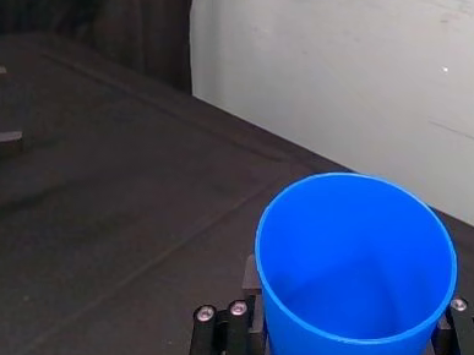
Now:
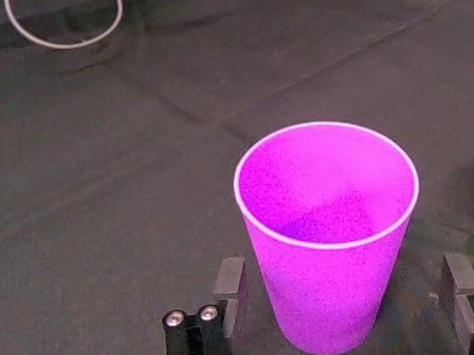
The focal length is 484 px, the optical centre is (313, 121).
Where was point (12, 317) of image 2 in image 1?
out of view
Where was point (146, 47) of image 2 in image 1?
out of view
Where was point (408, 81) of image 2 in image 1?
[229, 284]
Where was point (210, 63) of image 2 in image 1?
[18, 268]
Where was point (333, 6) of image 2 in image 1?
[172, 177]
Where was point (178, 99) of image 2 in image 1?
out of view
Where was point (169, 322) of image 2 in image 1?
on the gripper
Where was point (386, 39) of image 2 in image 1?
[217, 223]
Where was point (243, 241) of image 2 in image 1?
out of view
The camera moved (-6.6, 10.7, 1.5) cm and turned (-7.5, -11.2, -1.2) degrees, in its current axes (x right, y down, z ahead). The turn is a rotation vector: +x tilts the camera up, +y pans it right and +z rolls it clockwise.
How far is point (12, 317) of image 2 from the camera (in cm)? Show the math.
Same point in image 1: out of view, so can't triangulate
Depth ≈ 21.4 cm
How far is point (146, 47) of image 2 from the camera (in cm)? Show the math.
Same point in image 1: out of view, so can't triangulate
Depth ≈ 42.6 cm
